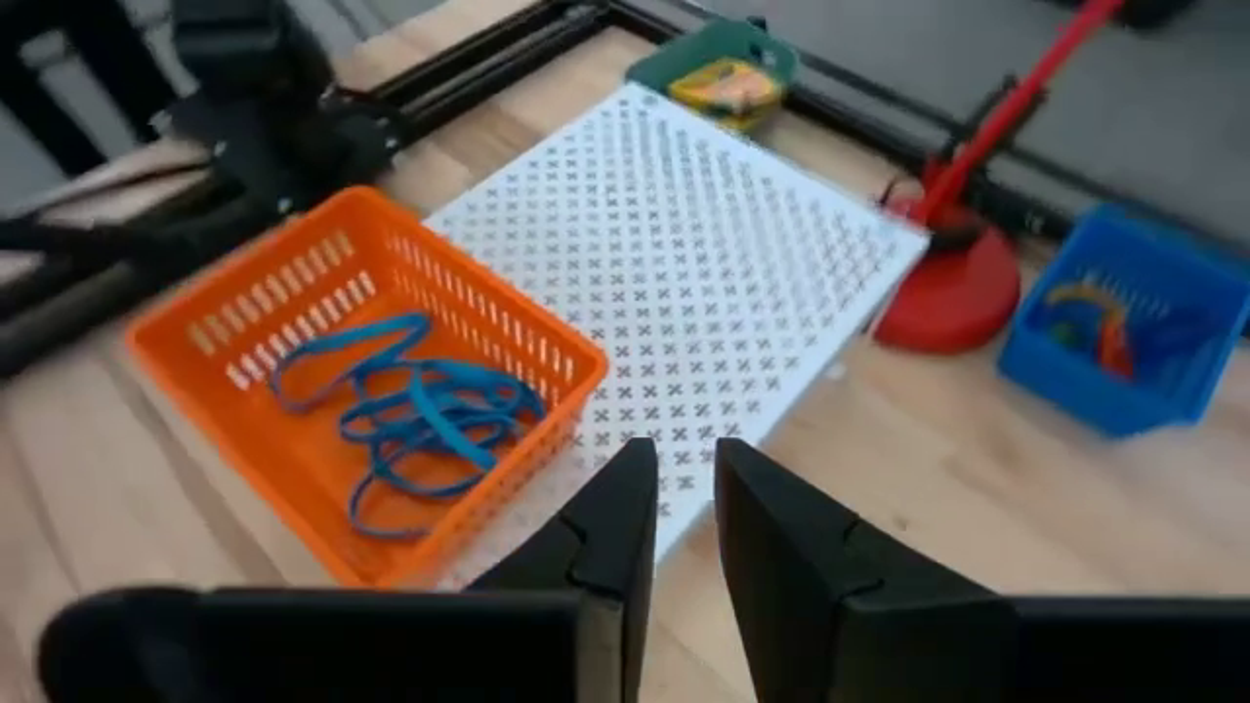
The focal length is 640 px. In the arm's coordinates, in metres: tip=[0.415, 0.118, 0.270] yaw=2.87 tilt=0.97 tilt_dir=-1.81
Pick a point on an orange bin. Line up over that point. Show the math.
Orange bin: pixel (354, 266)
Spot straight below the gripper: (667, 689)
Offset right in the picture ≈ -0.144 m
Offset up in the picture ≈ 0.156 m
Picture right, in the arm's axes = (cos(yaw), sin(yaw)) = (cos(2.87), sin(2.87)) = (-0.963, 0.268)
Picture up, in the arm's axes = (-sin(yaw), cos(yaw)) = (-0.268, -0.963)
Move = offset right × picture right + offset up × picture up = -0.144 × (-0.963, 0.268) + 0.156 × (-0.268, -0.963) = (0.097, -0.189) m
Target = tip + move = (0.415, 0.118) + (0.097, -0.189) = (0.512, -0.071) m
Distance to move = √(0.097² + (-0.189)²) = 0.212 m
Lined up before moving (within 0.02 m)? 0.212 ≥ 0.02, so no
